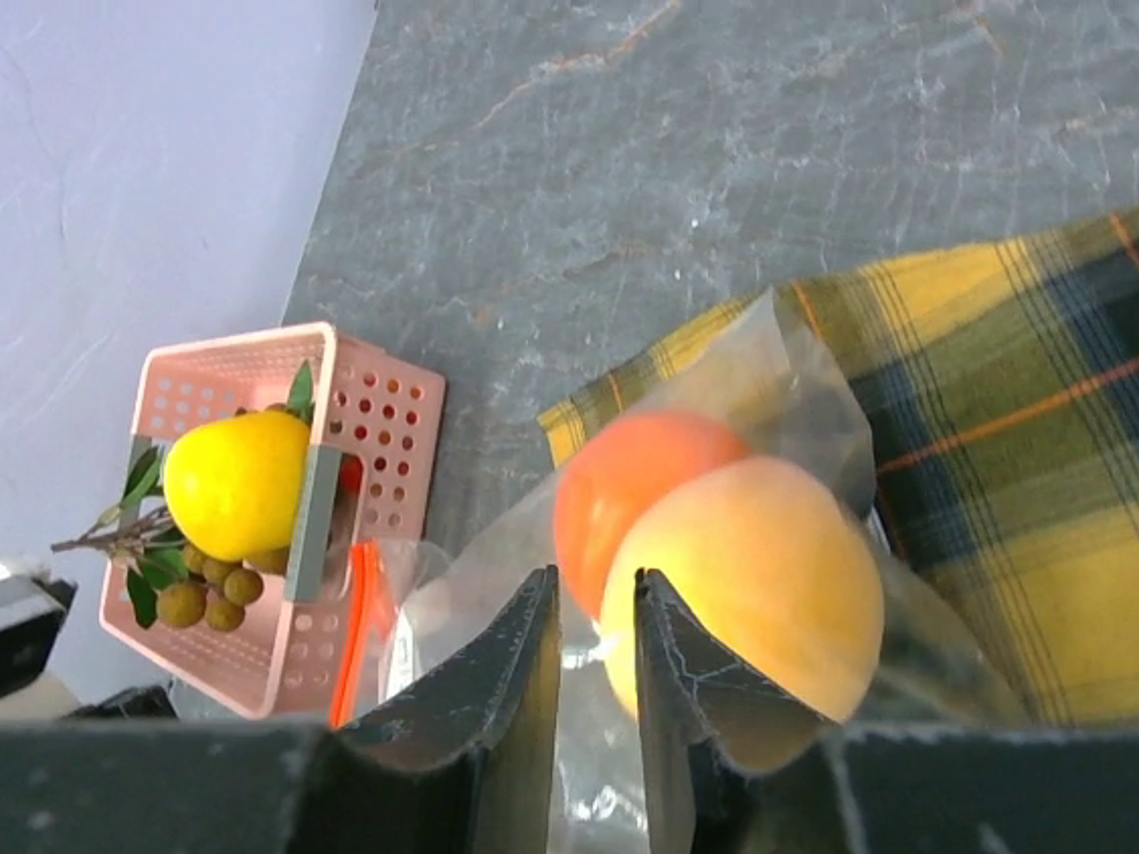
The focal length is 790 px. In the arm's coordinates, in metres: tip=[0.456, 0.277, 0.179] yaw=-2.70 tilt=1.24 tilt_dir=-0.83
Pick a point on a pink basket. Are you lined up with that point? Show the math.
Pink basket: at (377, 415)
Spot straight below the gripper: (756, 600)
Error right in the picture ≈ -0.261 m
Error up in the picture ≈ 0.121 m
Picture right, in the arm's axes = (cos(yaw), sin(yaw)) = (cos(-2.70), sin(-2.70)) = (-0.904, -0.427)
Picture up, in the arm's axes = (-sin(yaw), cos(yaw)) = (0.427, -0.904)
Move = error right × picture right + error up × picture up = -0.261 × (-0.904, -0.427) + 0.121 × (0.427, -0.904) = (0.288, 0.002) m
Goal = tip + move = (0.456, 0.277) + (0.288, 0.002) = (0.744, 0.279) m
Distance to move = √(0.288² + 0.002²) = 0.288 m
Lined up (within 0.02 m)? 0.288 ≥ 0.02, so no
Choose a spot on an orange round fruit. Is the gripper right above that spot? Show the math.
Orange round fruit: at (755, 545)
Spot straight below the gripper: (756, 600)
Error right in the picture ≈ -0.002 m
Error up in the picture ≈ 0.014 m
Picture right, in the arm's axes = (cos(yaw), sin(yaw)) = (cos(-2.70), sin(-2.70)) = (-0.904, -0.427)
Picture up, in the arm's axes = (-sin(yaw), cos(yaw)) = (0.427, -0.904)
Move = error right × picture right + error up × picture up = -0.002 × (-0.904, -0.427) + 0.014 × (0.427, -0.904) = (0.008, -0.012) m
Goal = tip + move = (0.456, 0.277) + (0.008, -0.012) = (0.464, 0.265) m
Distance to move = √(0.008² + (-0.012)²) = 0.014 m
Lined up (within 0.02 m)? 0.014 < 0.02, so yes
